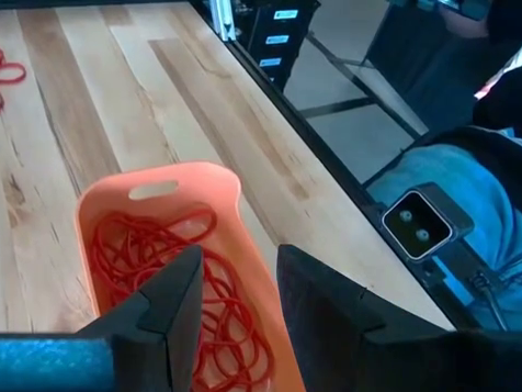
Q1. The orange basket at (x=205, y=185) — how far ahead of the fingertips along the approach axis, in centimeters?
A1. 13.4cm ahead.

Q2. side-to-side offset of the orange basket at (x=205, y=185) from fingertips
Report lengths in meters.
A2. 0.015m to the left.

